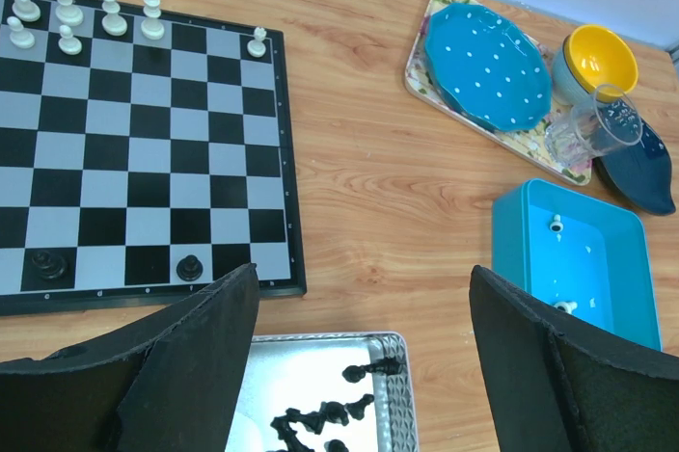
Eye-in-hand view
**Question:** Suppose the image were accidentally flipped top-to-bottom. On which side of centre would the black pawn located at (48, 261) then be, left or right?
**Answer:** left

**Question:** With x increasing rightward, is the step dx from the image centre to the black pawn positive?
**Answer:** no

